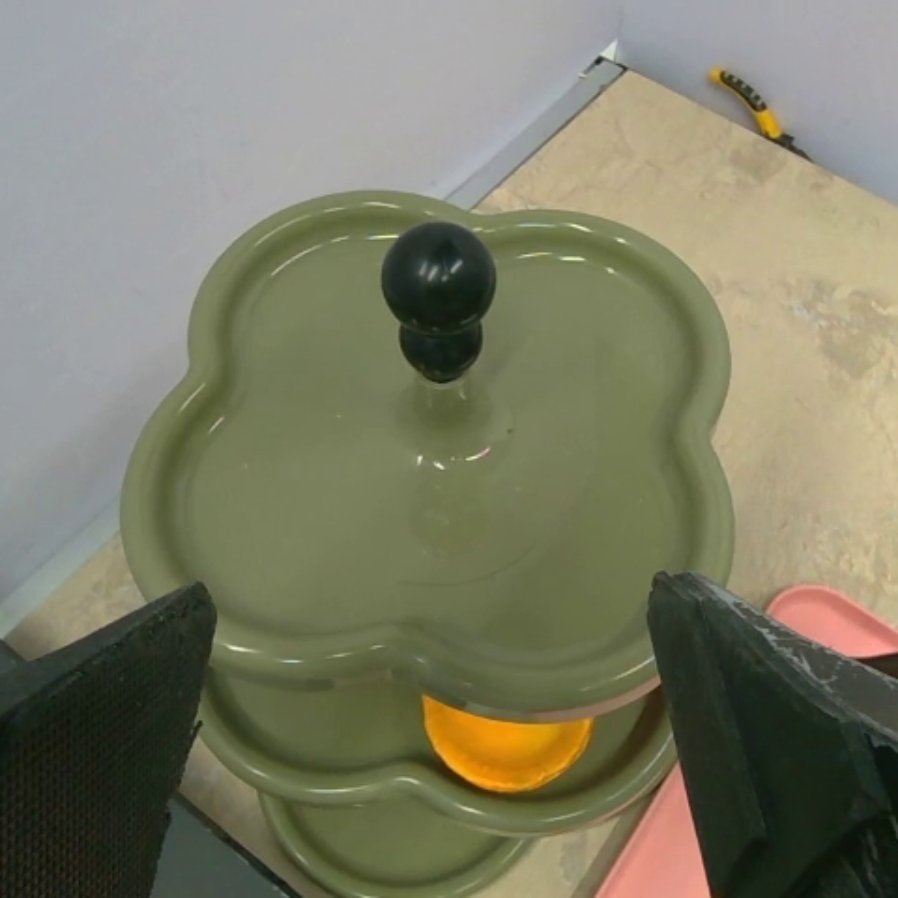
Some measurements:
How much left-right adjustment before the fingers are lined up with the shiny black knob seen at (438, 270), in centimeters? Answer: 0.4 centimetres left
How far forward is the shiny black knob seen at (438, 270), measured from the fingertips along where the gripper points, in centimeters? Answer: 8.6 centimetres
